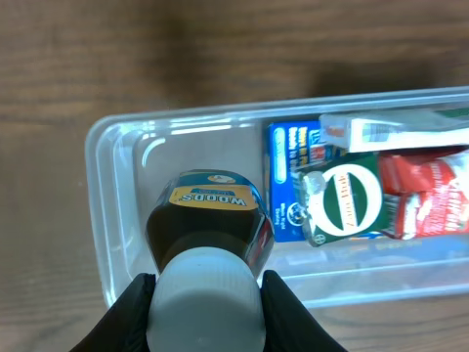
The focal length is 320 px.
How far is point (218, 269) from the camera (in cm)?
8.1
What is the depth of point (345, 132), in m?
0.22
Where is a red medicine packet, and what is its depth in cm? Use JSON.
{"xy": [444, 185], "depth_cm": 22.5}
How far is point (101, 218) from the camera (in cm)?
19.2
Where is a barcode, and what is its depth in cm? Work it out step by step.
Pixel: (376, 131)
Opposite edges: (362, 132), (397, 132)
Apparent size = 397 - 362 = 35 px
Actual size ≈ 2.1 cm
Depth = focal length × actual size / apparent size = 320 × 2.1 / 35 = 19.2 cm
